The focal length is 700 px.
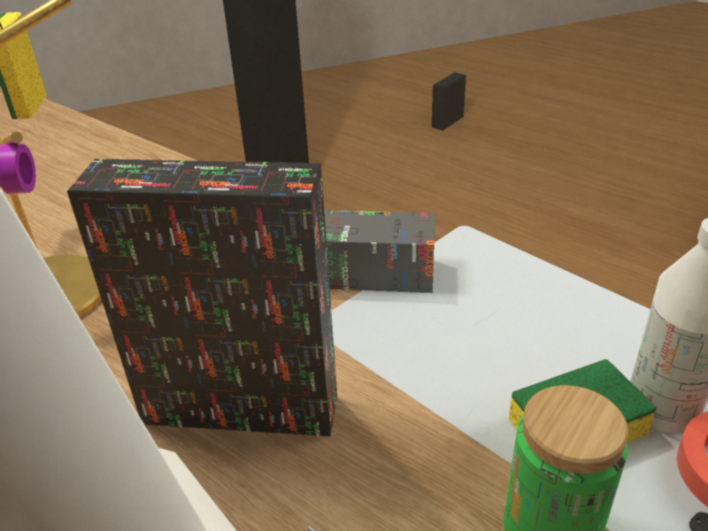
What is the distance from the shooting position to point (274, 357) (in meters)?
0.619

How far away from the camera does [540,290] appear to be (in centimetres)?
84.2

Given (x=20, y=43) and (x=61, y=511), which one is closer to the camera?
(x=61, y=511)

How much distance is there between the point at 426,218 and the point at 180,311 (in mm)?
355

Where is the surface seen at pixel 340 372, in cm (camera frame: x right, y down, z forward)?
(-1.5, 11.3, 74.5)

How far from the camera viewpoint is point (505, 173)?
2.821 metres

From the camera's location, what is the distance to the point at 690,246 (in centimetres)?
237.5

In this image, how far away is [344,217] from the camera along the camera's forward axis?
0.855 m

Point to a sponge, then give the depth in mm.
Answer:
(19, 73), 827 mm

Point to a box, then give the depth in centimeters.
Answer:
(215, 289), 58.0 centimeters

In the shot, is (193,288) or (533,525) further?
(193,288)

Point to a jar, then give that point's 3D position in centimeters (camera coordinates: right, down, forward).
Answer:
(565, 462), at (14.4, 13.4, 47.7)

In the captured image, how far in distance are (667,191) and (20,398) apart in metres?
2.790

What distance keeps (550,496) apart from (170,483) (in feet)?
0.997

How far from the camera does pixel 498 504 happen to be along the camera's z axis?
0.609 m

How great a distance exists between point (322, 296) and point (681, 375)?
32.5cm

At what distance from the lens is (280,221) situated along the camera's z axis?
53.2 centimetres

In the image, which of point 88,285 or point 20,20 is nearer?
point 20,20

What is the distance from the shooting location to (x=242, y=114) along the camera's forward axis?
2483mm

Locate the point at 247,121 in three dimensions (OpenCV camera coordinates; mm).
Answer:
(-376, -508, 2483)
